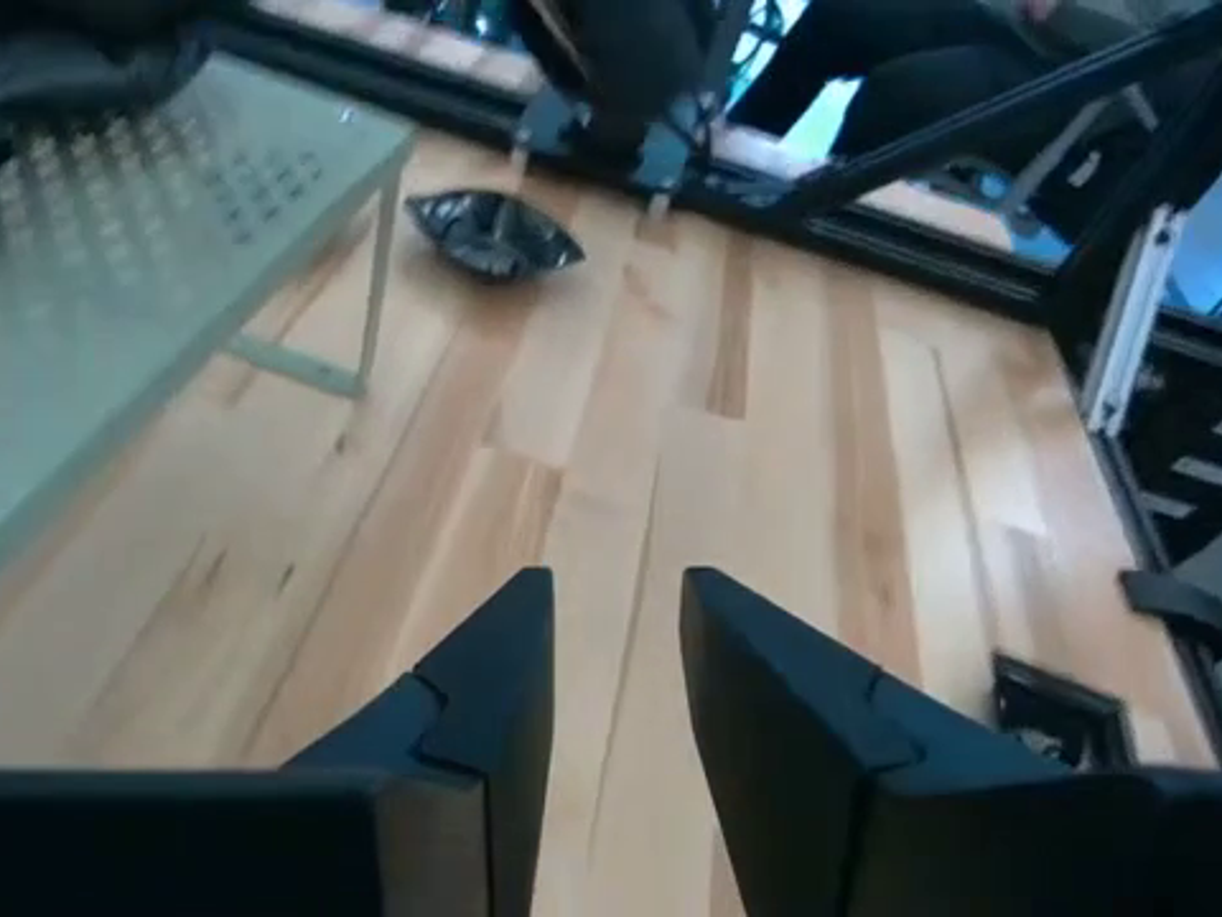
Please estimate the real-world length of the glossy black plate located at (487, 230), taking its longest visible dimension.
around 9.8 centimetres
